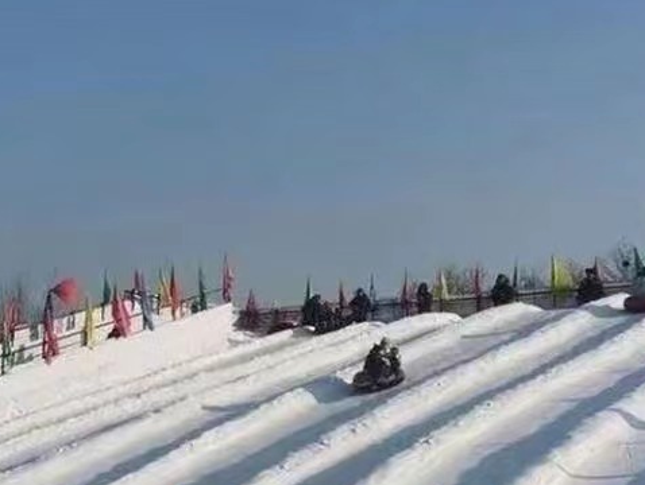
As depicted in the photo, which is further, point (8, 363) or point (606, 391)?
point (8, 363)

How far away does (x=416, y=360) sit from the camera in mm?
19017

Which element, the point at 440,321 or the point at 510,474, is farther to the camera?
the point at 440,321

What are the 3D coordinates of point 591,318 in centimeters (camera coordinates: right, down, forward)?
(430, 122, 2071)

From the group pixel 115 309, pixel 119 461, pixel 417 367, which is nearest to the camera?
pixel 119 461

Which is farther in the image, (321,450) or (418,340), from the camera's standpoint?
(418,340)

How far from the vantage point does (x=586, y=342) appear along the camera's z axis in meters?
19.0

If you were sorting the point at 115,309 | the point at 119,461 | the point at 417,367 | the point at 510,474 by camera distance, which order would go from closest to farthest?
the point at 510,474 < the point at 119,461 < the point at 417,367 < the point at 115,309

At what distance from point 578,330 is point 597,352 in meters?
2.46

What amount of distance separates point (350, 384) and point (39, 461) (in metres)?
4.35

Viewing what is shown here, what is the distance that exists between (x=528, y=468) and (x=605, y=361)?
17.6ft

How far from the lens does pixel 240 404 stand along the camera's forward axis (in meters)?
17.1

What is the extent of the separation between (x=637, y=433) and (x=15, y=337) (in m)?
12.5

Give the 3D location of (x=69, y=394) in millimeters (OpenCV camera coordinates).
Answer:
(-3878, 2318, 20353)

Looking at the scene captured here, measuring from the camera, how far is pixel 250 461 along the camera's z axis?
1419 centimetres

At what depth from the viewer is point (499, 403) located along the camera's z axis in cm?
1499

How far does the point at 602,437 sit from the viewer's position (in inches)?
519

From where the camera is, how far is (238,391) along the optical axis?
58.4ft

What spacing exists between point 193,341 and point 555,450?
39.6 ft

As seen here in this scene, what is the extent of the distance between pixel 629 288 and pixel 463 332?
4623mm

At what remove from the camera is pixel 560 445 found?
1289 cm

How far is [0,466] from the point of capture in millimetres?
15491

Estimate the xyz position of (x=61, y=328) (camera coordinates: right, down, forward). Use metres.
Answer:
(-4.66, 1.52, 23.59)
